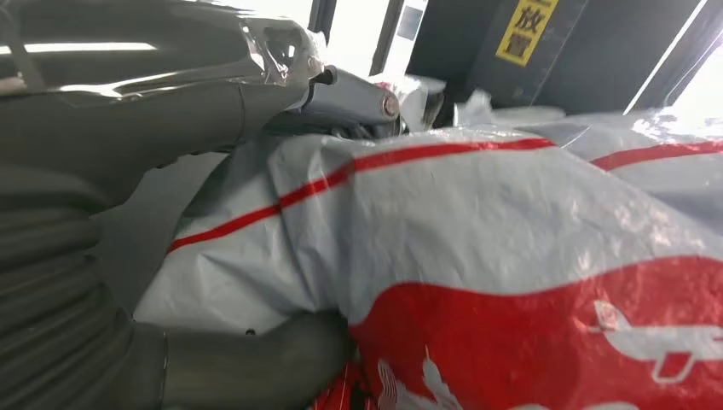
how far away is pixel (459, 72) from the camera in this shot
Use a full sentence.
Measured from the camera, pixel (459, 72) is 0.28 m away.
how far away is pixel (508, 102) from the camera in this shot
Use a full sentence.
Measured from the camera, pixel (508, 102) is 0.27 m away.
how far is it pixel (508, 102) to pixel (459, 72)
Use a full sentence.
The direct distance between pixel (508, 102) and pixel (459, 72) works out to 0.04 m.
